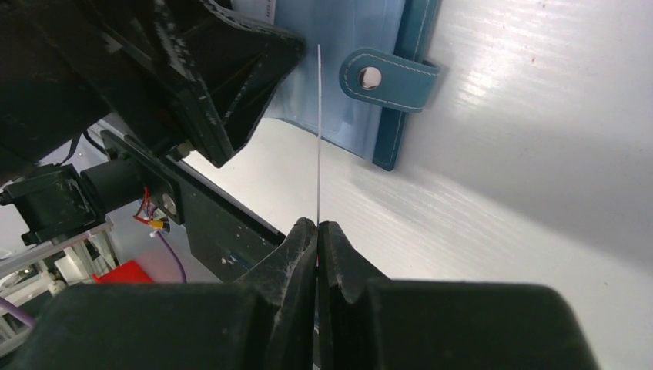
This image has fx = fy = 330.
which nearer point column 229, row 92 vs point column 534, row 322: point column 534, row 322
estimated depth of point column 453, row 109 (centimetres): 16
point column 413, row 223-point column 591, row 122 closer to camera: point column 591, row 122
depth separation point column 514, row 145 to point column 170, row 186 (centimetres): 26
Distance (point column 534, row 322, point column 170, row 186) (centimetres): 42
